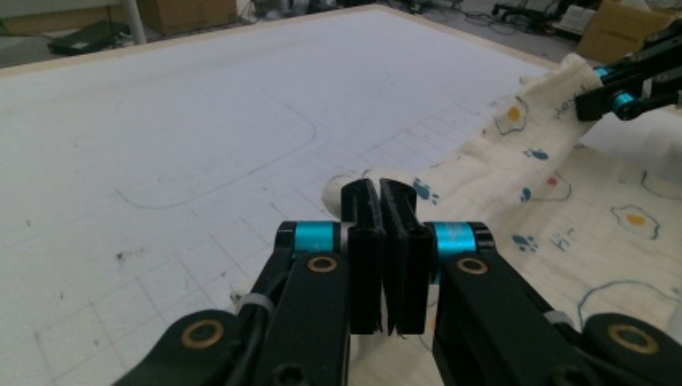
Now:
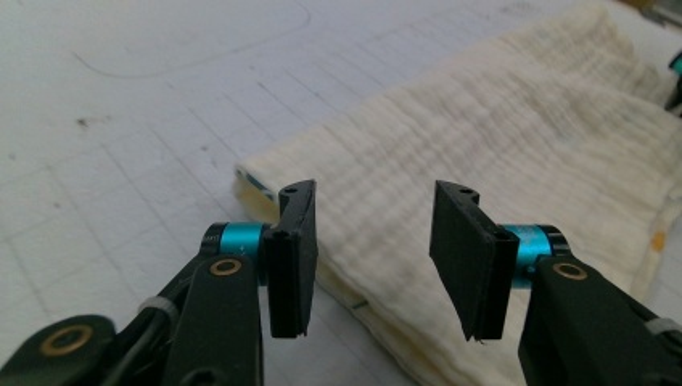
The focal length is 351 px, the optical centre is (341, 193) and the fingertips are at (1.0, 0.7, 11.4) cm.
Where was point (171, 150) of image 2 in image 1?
[194, 278]
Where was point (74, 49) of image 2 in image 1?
[116, 184]
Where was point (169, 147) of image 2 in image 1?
[192, 275]
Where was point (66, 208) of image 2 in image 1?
[104, 345]
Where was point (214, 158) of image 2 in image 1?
[232, 283]
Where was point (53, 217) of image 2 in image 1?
[93, 356]
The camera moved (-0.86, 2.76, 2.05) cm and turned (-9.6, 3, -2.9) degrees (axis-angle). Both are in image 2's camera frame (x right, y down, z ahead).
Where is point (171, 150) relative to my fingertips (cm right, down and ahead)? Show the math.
Match in image 1: (194, 278)
Lens distortion: small
With the camera's turn undone = (194, 278) rotated by (9.6, -3, 2.9) degrees = (173, 211)
Parallax in y = 211 - 150 = 61 px
Pixels from centre = 211 - 193 = 18 px
Depth = (focal length * move down - pixels from centre * move ahead) / parallax = (351 * 2.76 - 18 * 2.05) / 61 = (968.76 - 36.9) / 61 = 931.86 / 61 = 15.3 cm
Right of the camera = (x - centre x) * depth / focal length = (171 - 341) * 15.3 / 351 = -7.4 cm
Down from the camera = (y - centre y) * depth / focal length = (150 - 193) * 15.3 / 351 = -1.9 cm
From the fingertips = (right, down, depth) - fingertips = (-7.4, -1.9, 15.3) - (1.0, 0.7, 11.4) = (-8.4, -2.6, 3.9) cm
If I closed now, would that point be between the fingertips? no
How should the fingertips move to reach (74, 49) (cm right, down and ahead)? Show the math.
Match in image 1: (116, 184)
Lens distortion: small
With the camera's turn undone = (116, 184) rotated by (9.6, -3, 2.9) degrees = (86, 110)
Parallax in y = 110 - 49 = 61 px
Pixels from centre = 110 - 193 = -83 px
Depth = (focal length * move down - pixels from centre * move ahead) / parallax = (351 * 2.76 - (-83) * 2.05) / 61 = (968.76 - (-170.15)) / 61 = 1138.91 / 61 = 18.7 cm
Right of the camera ≈ -14.4 cm
Down from the camera ≈ -7.8 cm
From the fingertips = (right, down, depth) - fingertips = (-14.4, -7.8, 18.7) - (1.0, 0.7, 11.4) = (-15.4, -8.5, 7.3) cm
If I closed now, would that point be between the fingertips? no
